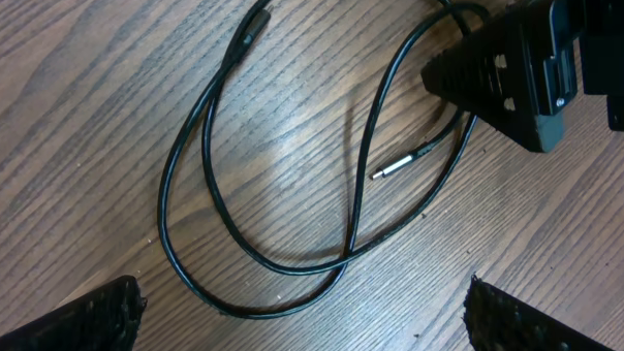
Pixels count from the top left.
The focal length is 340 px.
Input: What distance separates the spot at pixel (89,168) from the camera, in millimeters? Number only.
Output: 190
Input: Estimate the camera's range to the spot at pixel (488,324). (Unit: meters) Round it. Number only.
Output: 0.08
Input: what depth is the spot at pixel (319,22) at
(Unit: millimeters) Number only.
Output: 211
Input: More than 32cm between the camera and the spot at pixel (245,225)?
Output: No.
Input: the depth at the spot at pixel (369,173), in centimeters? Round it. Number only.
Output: 23
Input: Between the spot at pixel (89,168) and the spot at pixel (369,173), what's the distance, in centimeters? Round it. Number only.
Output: 17
